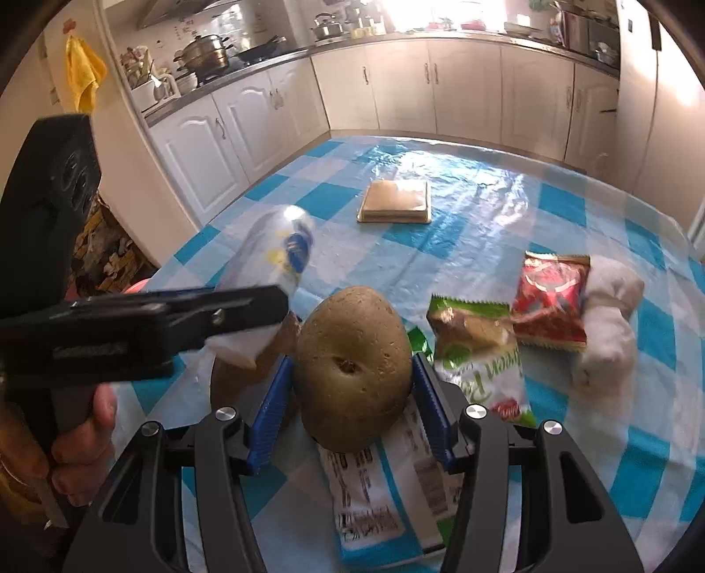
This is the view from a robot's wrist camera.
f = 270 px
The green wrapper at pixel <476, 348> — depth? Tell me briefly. The green wrapper at pixel <476, 348> sits about 11.4 centimetres away.
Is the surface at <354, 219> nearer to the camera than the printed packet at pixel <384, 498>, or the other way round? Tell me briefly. Closer: the printed packet at pixel <384, 498>
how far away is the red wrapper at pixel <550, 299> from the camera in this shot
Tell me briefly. Maybe 12.5 centimetres.
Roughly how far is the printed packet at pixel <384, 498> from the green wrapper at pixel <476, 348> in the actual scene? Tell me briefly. About 7.9 centimetres.
